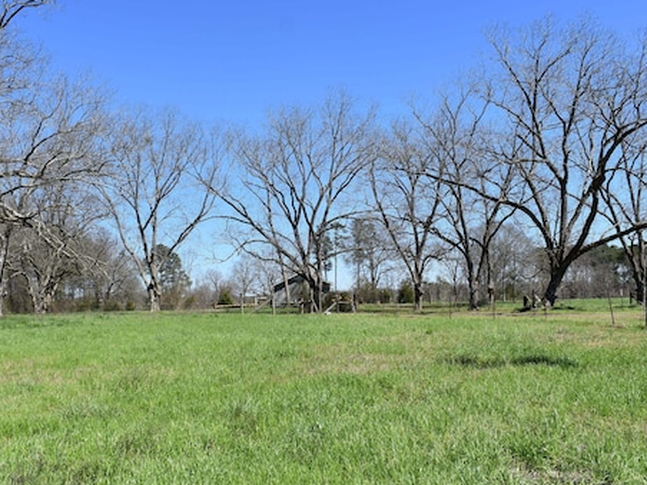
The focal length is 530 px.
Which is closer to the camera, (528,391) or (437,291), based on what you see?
(528,391)

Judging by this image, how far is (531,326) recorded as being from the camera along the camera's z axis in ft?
53.1

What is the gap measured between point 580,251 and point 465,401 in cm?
2328

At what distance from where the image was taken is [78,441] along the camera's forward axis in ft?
14.5

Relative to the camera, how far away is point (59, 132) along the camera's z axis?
20.8 metres

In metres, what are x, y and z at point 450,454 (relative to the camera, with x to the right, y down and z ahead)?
(0.93, 1.57, 3.98)

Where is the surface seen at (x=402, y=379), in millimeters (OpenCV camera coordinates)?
(1058, 1846, 7187)

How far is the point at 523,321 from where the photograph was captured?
19706 millimetres

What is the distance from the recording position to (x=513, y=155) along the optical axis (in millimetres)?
31102

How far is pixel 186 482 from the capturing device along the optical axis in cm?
342

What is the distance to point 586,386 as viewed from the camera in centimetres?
639

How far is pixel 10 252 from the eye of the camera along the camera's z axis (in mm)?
37164

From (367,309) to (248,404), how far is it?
134 ft

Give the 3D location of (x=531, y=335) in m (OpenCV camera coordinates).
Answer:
(5.02, 2.26, 13.14)

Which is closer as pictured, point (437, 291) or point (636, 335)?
point (636, 335)

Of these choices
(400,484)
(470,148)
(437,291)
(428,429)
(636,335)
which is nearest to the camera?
(400,484)

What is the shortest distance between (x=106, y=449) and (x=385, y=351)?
7.22 meters

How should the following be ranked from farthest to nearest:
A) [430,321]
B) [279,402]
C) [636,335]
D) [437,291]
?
1. [437,291]
2. [430,321]
3. [636,335]
4. [279,402]

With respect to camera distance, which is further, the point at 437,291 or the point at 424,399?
the point at 437,291

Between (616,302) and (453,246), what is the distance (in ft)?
61.1

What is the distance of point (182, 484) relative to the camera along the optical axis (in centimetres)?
338

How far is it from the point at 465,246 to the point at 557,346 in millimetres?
31305

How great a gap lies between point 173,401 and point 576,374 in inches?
208
